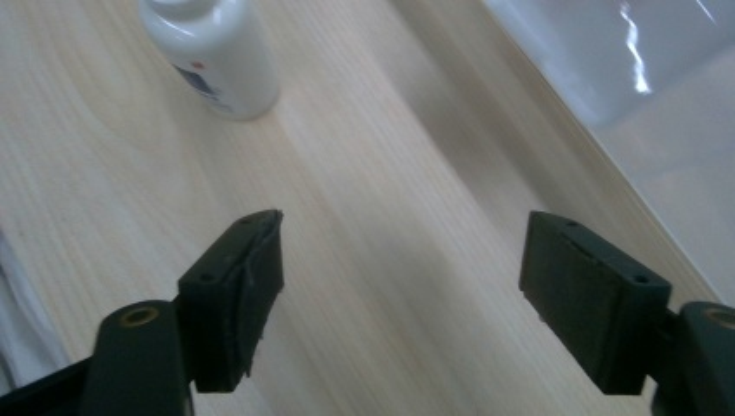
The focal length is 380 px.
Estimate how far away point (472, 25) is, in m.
0.160
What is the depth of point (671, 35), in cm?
8.6
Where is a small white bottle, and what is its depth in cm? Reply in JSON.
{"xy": [205, 32], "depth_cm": 10.2}
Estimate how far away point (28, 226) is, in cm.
14.1
